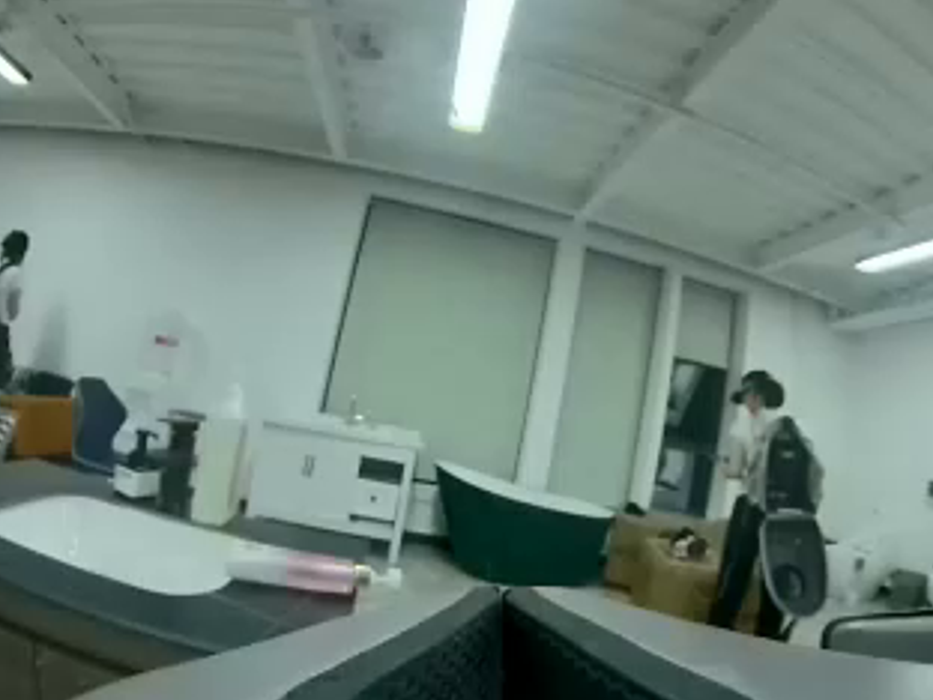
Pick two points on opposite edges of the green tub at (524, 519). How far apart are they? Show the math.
Real span ≈ 114.0 cm
Opposite edges: (443, 514), (603, 561)
Span in the image = √((603 − 443)² + (561 − 514)²) = 167 px
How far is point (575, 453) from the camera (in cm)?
368.3
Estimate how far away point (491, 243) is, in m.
3.719
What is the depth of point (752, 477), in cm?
214.5
